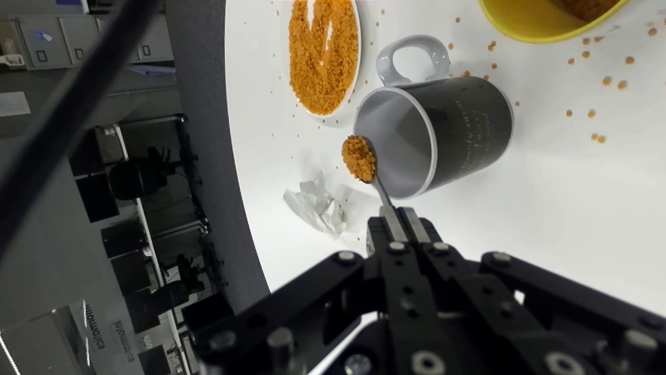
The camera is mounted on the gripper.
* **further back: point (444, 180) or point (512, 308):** point (444, 180)
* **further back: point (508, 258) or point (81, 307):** point (81, 307)
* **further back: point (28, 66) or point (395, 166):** point (28, 66)
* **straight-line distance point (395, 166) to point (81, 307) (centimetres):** 540.6
